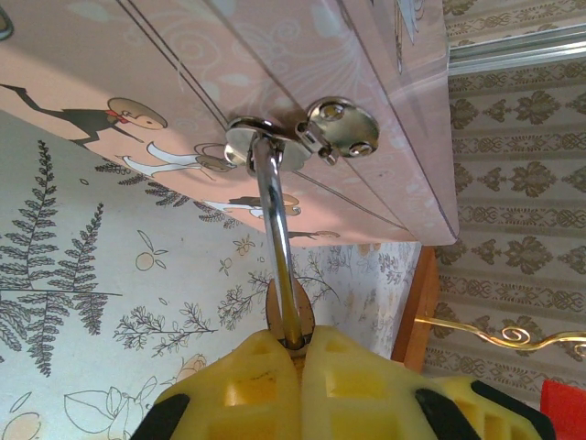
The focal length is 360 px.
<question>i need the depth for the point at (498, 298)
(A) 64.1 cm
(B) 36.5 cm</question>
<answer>(A) 64.1 cm</answer>
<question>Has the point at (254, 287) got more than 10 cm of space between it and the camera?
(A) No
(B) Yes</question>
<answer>(B) Yes</answer>
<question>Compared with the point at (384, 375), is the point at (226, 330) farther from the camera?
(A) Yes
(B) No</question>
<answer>(A) Yes</answer>
